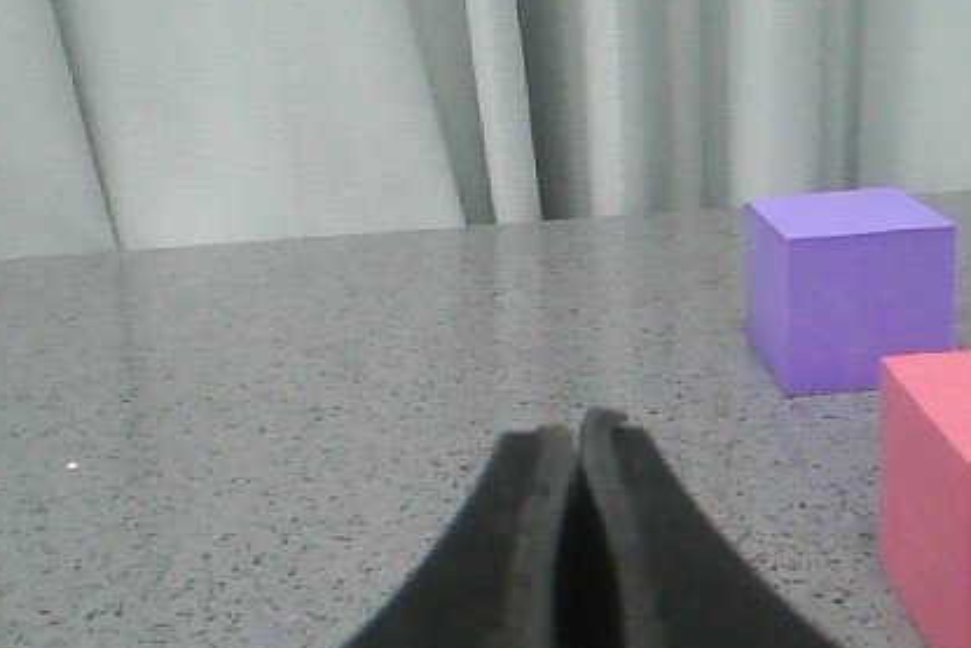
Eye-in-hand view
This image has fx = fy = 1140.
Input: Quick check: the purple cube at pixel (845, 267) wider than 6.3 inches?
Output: no
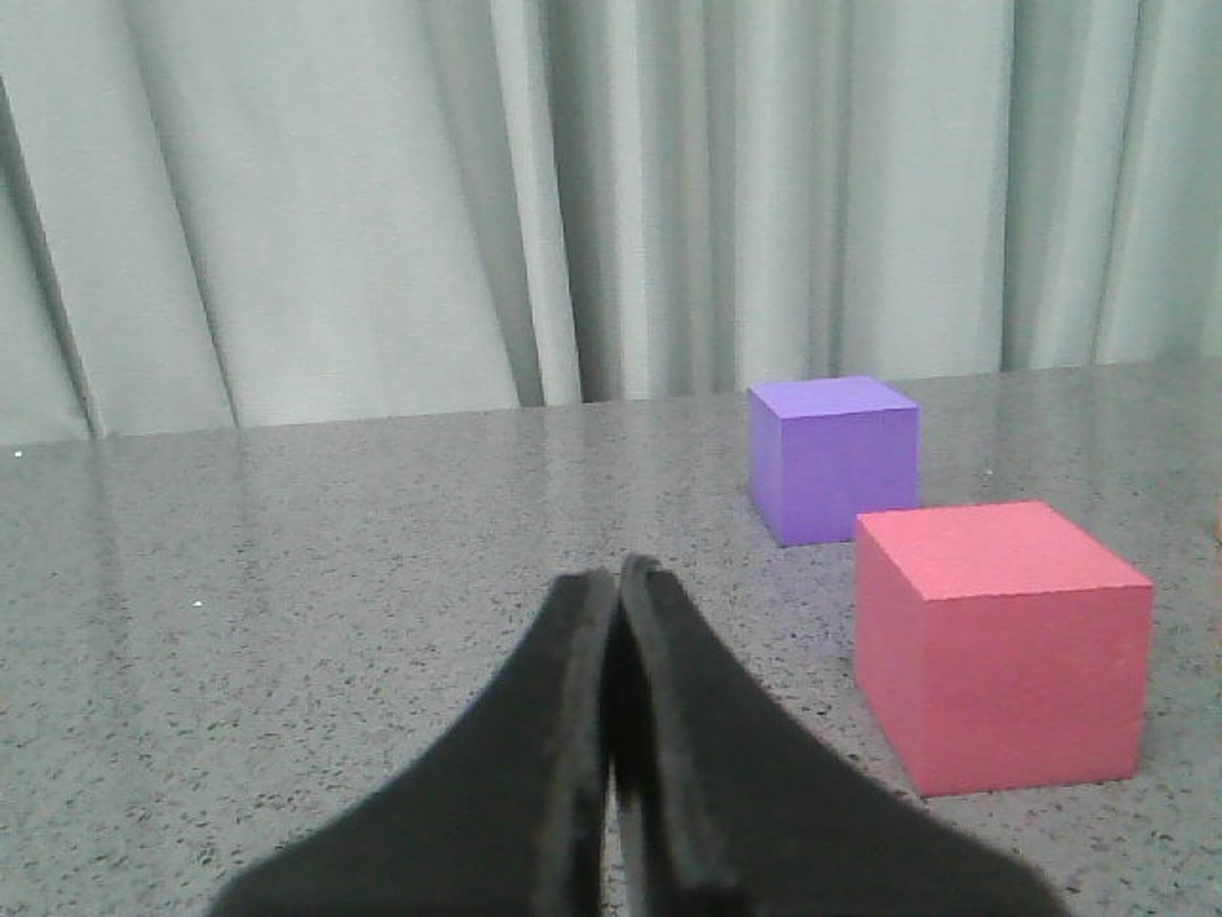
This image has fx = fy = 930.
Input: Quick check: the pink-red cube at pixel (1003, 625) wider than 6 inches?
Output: no
